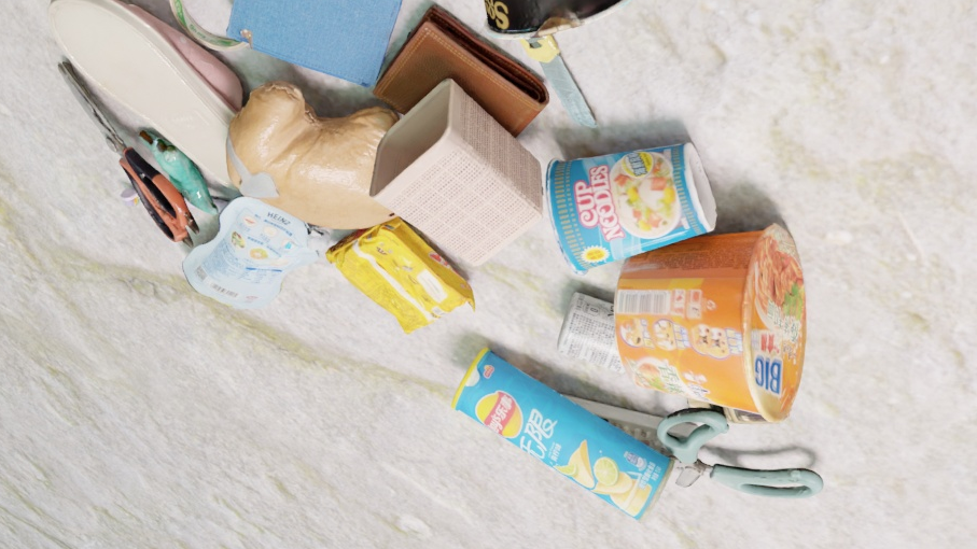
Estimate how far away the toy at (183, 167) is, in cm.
99.3
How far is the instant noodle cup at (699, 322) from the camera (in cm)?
79.2
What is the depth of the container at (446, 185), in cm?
78.0
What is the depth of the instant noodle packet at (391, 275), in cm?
96.5
